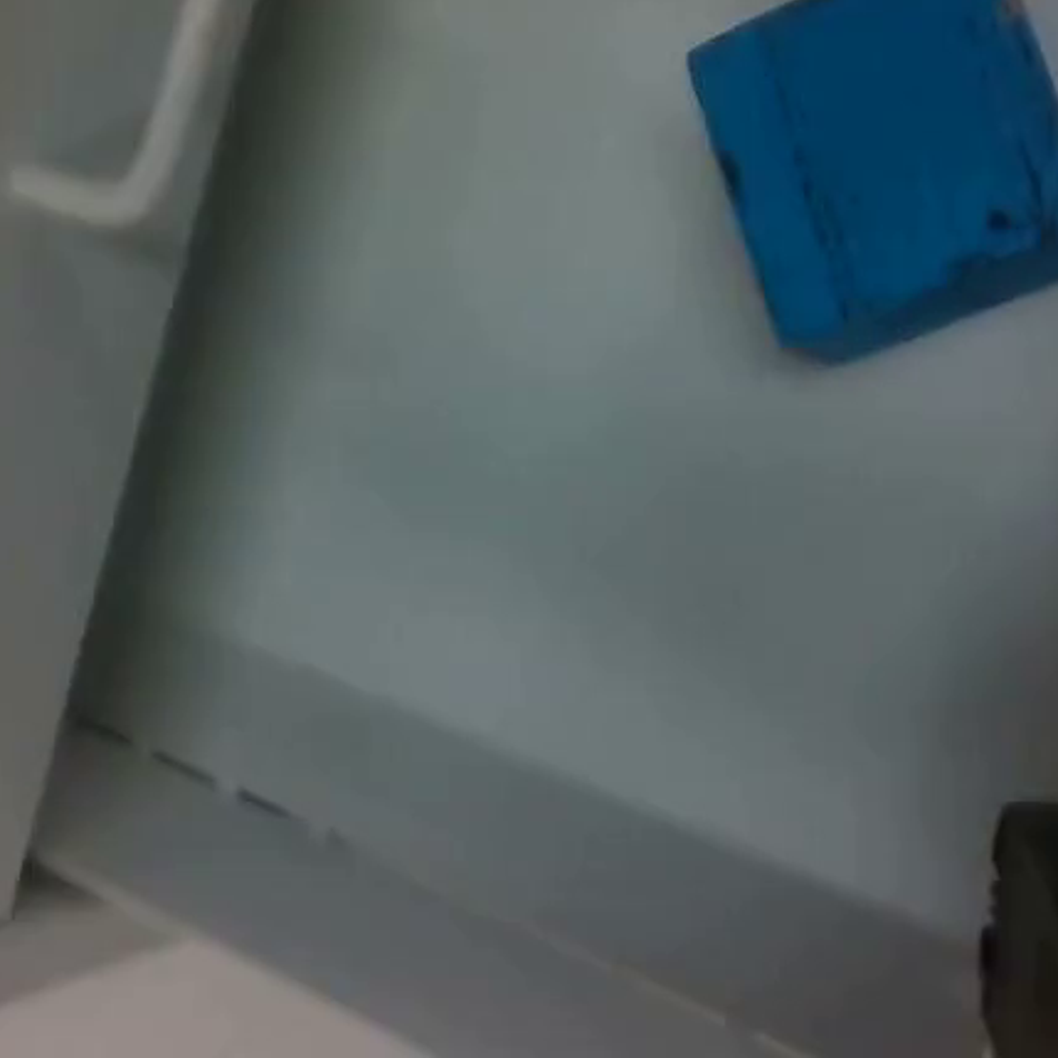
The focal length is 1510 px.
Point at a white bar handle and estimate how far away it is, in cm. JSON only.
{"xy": [112, 205], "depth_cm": 21.6}
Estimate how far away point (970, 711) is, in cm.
27.8
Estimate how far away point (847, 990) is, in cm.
28.8
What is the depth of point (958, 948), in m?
0.278
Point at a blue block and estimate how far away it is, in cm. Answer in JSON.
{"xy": [908, 183], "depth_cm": 22.7}
